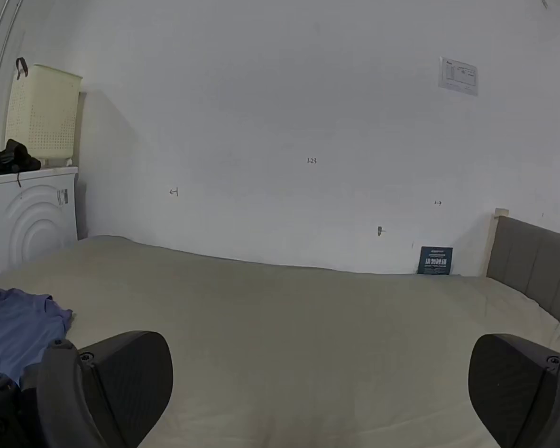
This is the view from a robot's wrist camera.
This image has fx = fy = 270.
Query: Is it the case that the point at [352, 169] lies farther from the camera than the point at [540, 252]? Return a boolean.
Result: True
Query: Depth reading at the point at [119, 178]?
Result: ~50.0 in
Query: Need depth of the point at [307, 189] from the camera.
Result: ~45.4 in
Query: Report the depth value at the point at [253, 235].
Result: ~48.2 in
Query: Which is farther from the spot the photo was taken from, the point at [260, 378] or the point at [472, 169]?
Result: The point at [472, 169]
